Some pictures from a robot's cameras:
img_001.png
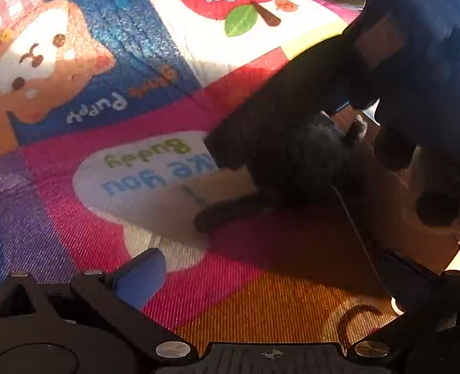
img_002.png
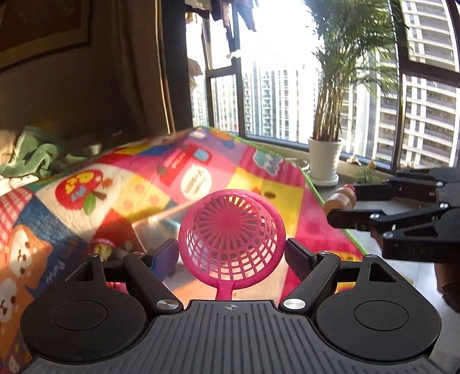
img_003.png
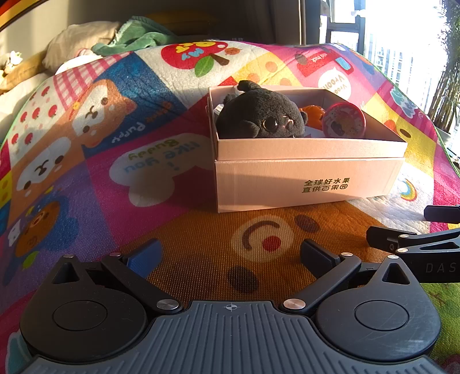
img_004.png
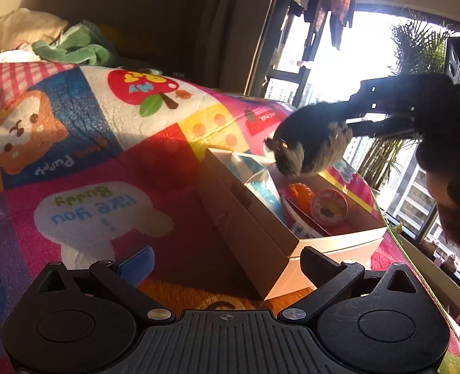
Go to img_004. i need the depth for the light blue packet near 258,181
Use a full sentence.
The distance between the camera and the light blue packet near 258,181 comes out to 26.5 cm.

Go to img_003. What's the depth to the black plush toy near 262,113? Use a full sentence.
Seen from the camera, the black plush toy near 262,113 lies at a depth of 15.1 cm.

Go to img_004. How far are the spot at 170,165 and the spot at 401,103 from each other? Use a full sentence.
The direct distance between the spot at 170,165 and the spot at 401,103 works out to 31.0 cm.

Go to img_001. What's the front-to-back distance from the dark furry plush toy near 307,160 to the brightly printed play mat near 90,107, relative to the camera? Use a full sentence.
Taking the dark furry plush toy near 307,160 as the reference, the brightly printed play mat near 90,107 is farther away by 10.3 cm.

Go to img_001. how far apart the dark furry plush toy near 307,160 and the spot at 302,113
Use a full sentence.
In the real scene, the dark furry plush toy near 307,160 and the spot at 302,113 are separated by 7.2 cm, point to point.

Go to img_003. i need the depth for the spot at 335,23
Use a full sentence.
The spot at 335,23 sits 203.5 cm from the camera.

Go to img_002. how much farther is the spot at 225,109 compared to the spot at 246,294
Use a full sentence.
The additional distance from the camera to the spot at 225,109, beyond the spot at 246,294, is 280.4 cm.

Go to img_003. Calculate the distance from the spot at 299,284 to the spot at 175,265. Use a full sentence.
The 3D distance between the spot at 299,284 and the spot at 175,265 comes to 8.9 cm.

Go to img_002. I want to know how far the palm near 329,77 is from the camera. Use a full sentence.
The camera sees the palm near 329,77 at a depth of 150.5 cm.

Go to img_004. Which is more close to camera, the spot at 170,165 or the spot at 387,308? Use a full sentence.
The spot at 170,165 and the spot at 387,308 differ in depth, and the closer of them is the spot at 387,308.

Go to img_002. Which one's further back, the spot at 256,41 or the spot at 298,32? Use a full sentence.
In terms of distance to the camera, between the spot at 256,41 and the spot at 298,32 the larger belongs to the spot at 256,41.

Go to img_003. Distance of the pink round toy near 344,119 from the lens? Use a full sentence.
The distance between the lens and the pink round toy near 344,119 is 21.9 cm.

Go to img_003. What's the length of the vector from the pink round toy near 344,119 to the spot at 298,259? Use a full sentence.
The direct distance between the pink round toy near 344,119 and the spot at 298,259 works out to 17.2 cm.

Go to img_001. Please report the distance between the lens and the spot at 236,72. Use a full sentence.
The spot at 236,72 is at a depth of 34.1 cm.

